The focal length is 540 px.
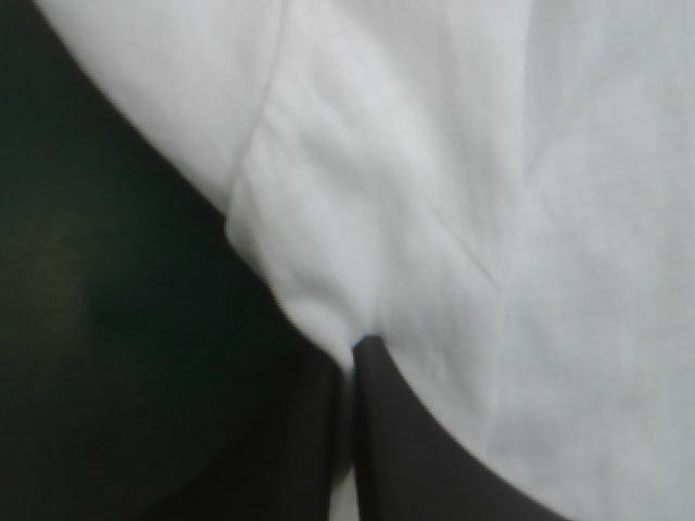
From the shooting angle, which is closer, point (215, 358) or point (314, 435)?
point (314, 435)

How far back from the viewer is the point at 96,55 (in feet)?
0.316

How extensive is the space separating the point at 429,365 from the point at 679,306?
6.0 cm

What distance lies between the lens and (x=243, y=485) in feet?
0.214

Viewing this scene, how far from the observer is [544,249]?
117 mm

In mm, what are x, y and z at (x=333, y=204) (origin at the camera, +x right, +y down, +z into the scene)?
(-2, -6, 107)

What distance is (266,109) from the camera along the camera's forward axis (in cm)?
10.1

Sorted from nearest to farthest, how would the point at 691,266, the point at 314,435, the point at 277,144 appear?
the point at 314,435 < the point at 277,144 < the point at 691,266

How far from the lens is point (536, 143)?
0.369 ft

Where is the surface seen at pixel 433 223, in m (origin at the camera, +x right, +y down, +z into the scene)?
(0.019, -0.002, 0.111)

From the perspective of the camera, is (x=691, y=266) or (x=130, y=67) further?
(x=691, y=266)

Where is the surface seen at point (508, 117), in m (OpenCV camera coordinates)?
(0.034, -0.024, 0.110)

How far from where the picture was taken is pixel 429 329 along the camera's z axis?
0.379 ft

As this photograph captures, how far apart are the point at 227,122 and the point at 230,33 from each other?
1.6 centimetres

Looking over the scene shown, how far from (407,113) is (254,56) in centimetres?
3.1

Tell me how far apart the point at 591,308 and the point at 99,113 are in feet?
0.362

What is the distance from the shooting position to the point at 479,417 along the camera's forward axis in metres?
0.122

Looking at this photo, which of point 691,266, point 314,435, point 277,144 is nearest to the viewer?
point 314,435

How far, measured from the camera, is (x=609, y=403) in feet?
0.417

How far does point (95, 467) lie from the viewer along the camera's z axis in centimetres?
11.9

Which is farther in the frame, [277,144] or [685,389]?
[685,389]

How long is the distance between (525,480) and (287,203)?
0.088 m
